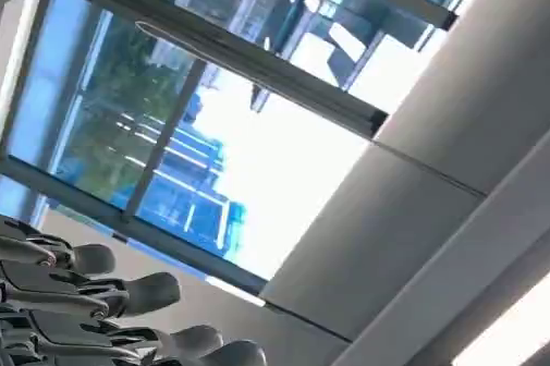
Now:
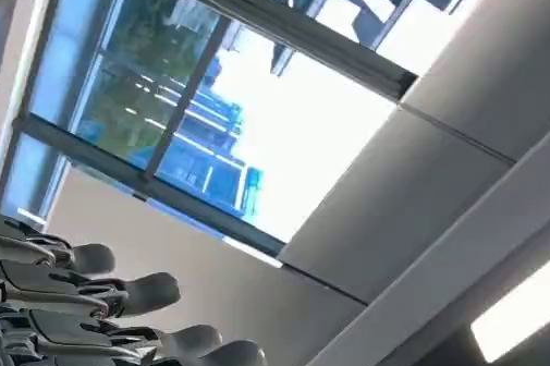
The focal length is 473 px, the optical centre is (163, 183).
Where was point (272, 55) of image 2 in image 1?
[251, 91]
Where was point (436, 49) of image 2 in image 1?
[406, 87]
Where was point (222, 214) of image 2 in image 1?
[204, 252]
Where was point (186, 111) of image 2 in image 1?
[166, 149]
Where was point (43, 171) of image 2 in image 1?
[22, 212]
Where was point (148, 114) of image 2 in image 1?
[129, 153]
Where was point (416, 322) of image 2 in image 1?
[401, 359]
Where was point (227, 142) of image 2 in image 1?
[208, 177]
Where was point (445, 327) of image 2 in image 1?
[429, 363]
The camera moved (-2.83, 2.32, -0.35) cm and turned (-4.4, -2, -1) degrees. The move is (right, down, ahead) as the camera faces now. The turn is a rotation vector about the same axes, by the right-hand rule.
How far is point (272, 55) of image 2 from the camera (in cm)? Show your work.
In image 1: (251, 91)
Lens distortion: small
Without the rotation = (251, 91) rotated by (4.4, 2, 1) degrees = (272, 54)
Shift in y = 54 - 55 = -1 px, too small to triangulate
Depth ~ 292.9 cm
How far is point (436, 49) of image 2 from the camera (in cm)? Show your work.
In image 1: (406, 87)
Lens distortion: small
Without the rotation = (406, 87) rotated by (4.4, 2, 1) degrees = (434, 51)
Shift in x = 434 - 436 = -2 px, too small to triangulate
Depth ~ 264.9 cm
